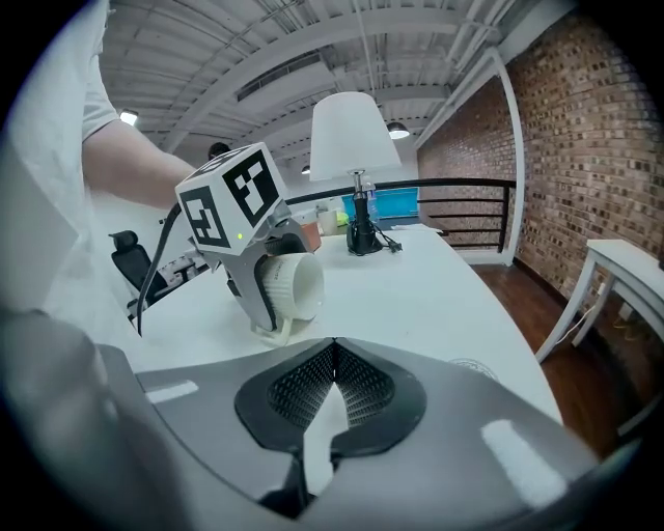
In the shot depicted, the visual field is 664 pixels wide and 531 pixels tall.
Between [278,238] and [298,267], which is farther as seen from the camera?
[278,238]

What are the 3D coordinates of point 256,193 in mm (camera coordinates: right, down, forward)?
(-69, -59, 124)

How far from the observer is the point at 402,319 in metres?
0.18

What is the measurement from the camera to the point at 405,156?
4733 mm

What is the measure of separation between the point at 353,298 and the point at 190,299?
41.5 cm

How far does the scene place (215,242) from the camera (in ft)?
0.38

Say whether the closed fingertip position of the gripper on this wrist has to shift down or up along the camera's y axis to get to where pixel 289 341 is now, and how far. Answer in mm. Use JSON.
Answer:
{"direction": "down", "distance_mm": 50}

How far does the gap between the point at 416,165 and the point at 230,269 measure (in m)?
6.48

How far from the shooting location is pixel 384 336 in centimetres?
16.6

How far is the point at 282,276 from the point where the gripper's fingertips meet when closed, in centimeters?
8.9

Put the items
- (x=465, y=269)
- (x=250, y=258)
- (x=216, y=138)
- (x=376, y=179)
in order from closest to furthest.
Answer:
(x=250, y=258)
(x=465, y=269)
(x=216, y=138)
(x=376, y=179)

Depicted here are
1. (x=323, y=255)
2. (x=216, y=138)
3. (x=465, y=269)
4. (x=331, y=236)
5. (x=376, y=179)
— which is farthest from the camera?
(x=376, y=179)

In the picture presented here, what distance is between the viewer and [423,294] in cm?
21.7

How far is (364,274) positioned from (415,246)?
0.605ft

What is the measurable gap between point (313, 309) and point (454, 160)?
410.2 centimetres

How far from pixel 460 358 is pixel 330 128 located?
0.41 metres

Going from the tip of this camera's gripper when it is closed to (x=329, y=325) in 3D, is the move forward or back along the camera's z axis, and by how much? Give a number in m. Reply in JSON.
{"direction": "forward", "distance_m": 0.092}

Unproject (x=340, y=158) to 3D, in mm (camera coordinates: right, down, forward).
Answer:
(12, -193, 267)

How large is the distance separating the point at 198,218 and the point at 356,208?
1.150ft

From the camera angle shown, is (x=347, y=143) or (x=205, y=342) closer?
(x=205, y=342)

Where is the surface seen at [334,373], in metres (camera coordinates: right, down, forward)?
(0.000, 0.081, 0.097)

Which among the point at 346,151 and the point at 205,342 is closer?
the point at 205,342

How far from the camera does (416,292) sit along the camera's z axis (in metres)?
0.22

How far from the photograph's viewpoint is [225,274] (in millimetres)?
434

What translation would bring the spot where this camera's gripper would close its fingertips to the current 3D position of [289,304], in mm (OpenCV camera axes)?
(-43, -3, 63)

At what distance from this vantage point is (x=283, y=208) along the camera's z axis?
0.547ft

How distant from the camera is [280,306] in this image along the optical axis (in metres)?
0.17
